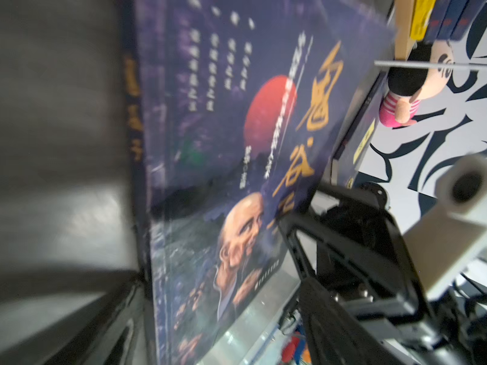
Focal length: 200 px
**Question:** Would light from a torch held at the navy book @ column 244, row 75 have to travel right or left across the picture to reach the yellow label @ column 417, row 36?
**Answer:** right

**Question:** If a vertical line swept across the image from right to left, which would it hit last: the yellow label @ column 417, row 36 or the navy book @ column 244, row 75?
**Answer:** the navy book

